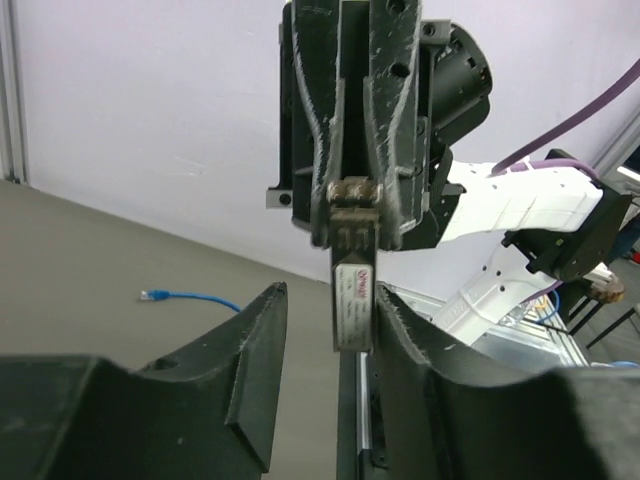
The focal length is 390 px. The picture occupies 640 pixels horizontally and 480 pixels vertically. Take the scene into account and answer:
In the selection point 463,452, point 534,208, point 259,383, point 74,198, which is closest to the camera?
point 463,452

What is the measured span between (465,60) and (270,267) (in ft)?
2.045

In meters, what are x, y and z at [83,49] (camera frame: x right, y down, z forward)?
(-0.398, -0.315, 0.636)

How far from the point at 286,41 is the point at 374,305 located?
4.72 inches

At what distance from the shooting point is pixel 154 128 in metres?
0.705

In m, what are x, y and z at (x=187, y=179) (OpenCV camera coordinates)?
(-0.268, -0.119, 0.759)

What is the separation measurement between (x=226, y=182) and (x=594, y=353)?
2.649 meters

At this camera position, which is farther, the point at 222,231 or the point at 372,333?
the point at 222,231

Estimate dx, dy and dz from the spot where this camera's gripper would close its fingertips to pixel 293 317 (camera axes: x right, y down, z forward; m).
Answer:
(-0.059, 0.122, 0.571)

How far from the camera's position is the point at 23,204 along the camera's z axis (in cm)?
69.1

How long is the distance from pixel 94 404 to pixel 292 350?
649mm

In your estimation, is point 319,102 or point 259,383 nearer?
point 259,383

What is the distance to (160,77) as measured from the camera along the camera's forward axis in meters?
0.654

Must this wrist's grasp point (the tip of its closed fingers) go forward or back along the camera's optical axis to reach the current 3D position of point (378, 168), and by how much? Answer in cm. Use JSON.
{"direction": "back", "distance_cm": 3.0}

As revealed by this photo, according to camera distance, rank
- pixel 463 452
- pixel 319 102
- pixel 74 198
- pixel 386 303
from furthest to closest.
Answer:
1. pixel 74 198
2. pixel 319 102
3. pixel 386 303
4. pixel 463 452

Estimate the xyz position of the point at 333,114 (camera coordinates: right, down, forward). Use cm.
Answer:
(0.3, -4.5, 14.0)

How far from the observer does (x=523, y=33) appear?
1.916ft

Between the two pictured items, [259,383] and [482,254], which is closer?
[259,383]

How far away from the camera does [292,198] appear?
0.600ft

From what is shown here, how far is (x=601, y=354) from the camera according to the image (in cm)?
244.7

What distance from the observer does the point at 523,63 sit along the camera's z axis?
0.609 meters

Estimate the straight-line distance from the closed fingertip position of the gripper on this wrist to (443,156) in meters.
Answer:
0.184

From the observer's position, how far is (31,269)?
59.3 cm

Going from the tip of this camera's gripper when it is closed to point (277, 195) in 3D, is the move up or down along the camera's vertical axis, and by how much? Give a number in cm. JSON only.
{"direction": "up", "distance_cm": 4.1}

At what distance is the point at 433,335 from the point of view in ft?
0.305

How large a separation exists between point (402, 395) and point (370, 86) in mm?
110

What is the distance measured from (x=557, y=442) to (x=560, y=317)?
121.4cm
